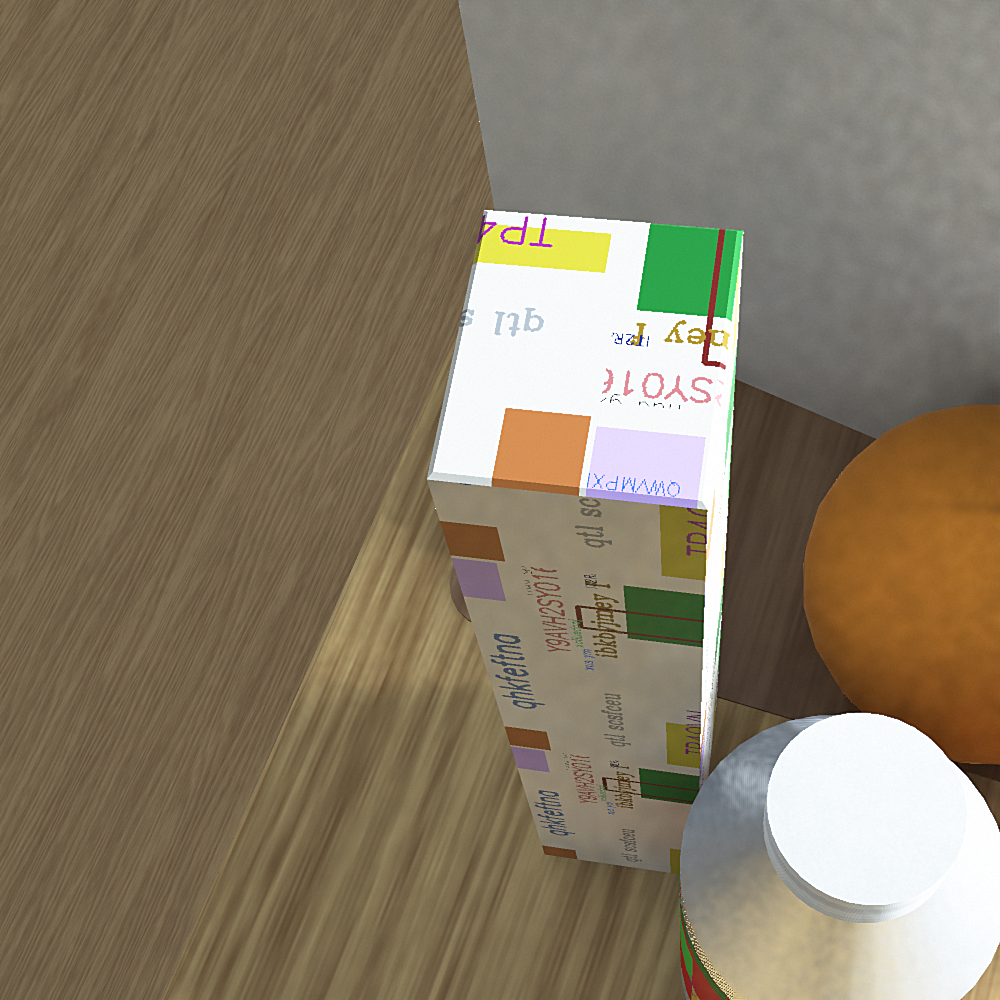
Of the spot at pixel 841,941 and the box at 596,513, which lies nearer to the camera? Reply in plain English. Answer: Between the spot at pixel 841,941 and the box at 596,513, the one more in the foreground is the box at 596,513.
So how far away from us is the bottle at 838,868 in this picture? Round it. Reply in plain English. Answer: Seen from the camera, the bottle at 838,868 lies at a depth of 0.24 m.
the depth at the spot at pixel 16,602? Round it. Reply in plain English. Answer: Looking through the camera, the spot at pixel 16,602 is about 1.17 m away.
